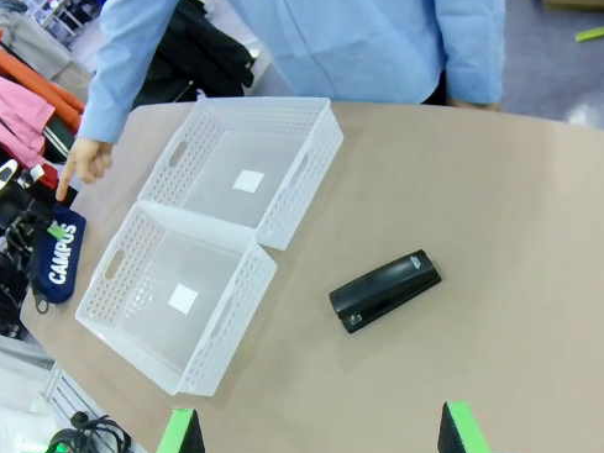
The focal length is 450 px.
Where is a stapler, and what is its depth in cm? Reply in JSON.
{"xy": [385, 290], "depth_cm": 45.6}
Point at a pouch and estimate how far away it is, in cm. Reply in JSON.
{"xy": [56, 256], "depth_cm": 81.9}
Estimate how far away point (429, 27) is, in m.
0.54
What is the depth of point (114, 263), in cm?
69.6
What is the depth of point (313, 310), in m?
0.54
